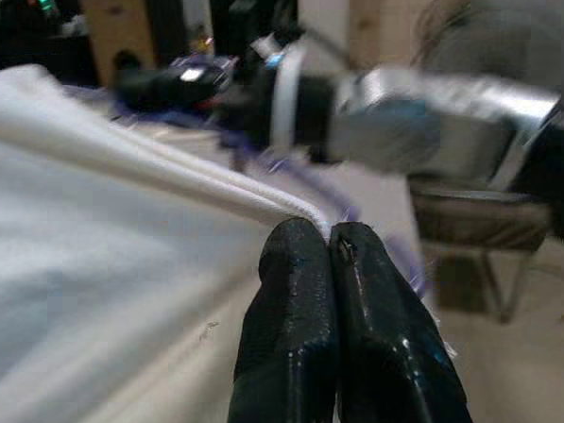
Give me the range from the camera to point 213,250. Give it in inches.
4.4 in
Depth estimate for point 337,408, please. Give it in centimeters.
6.4 cm
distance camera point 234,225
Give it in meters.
0.107 m
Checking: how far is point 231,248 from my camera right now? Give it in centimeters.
11.0 cm
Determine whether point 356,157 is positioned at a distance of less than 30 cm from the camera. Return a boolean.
true
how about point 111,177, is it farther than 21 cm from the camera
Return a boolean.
false
